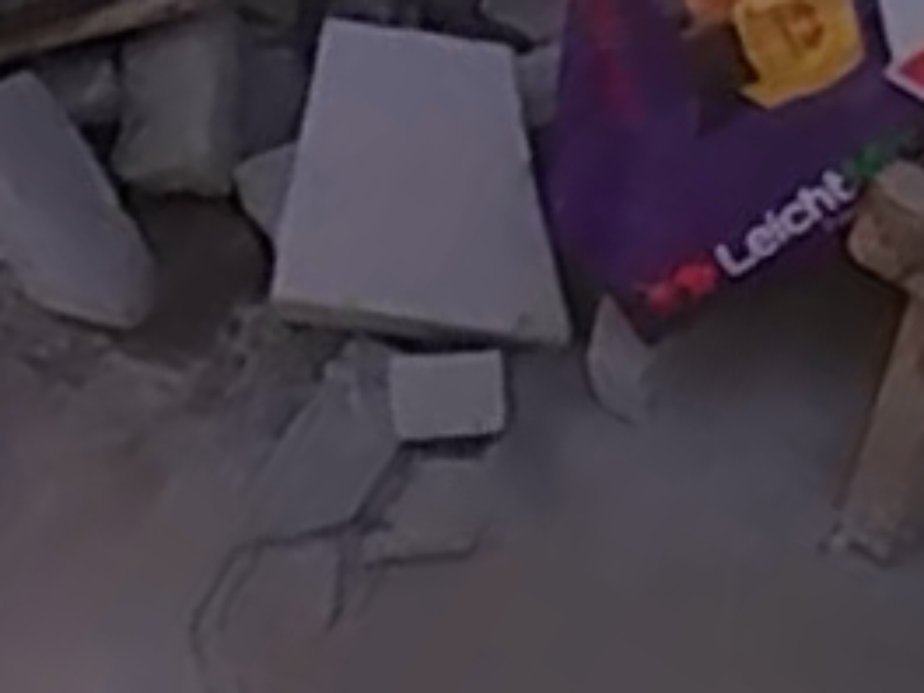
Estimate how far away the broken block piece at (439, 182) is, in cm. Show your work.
Opposite edges: (421, 30), (421, 338)
Physical size ~ 20.5 cm
Size in pixels = 338 - 30 = 308 px
Focal length ~ 2110 px
Depth = focal length * physical size / size in pixels = 2110 * 20.5 / 308 = 140.4 cm
